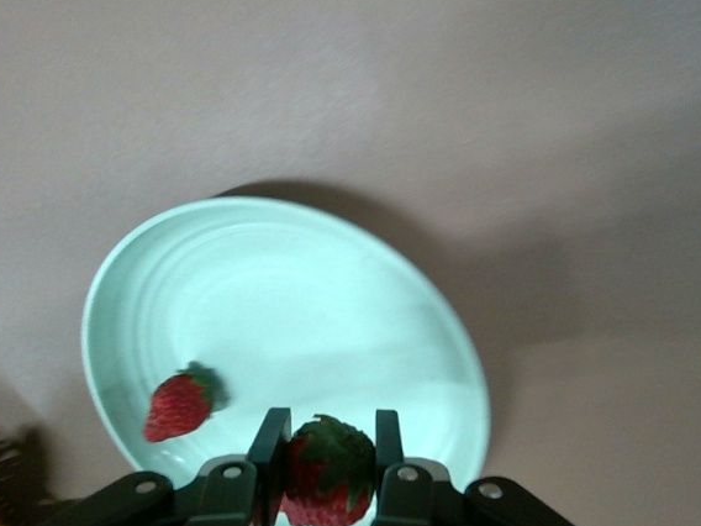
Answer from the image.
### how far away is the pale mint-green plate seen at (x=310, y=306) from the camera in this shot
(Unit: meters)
Roughly 0.224 m from the viewpoint.

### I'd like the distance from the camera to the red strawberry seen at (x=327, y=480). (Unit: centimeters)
The depth is 13.1 cm.

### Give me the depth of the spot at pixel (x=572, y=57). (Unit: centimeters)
About 16.6 cm.

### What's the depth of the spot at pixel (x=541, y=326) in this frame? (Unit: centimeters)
That's 20.2 cm.

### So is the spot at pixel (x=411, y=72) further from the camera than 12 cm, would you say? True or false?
True

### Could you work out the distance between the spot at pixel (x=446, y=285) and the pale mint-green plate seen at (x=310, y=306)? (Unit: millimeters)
I get 64 mm.

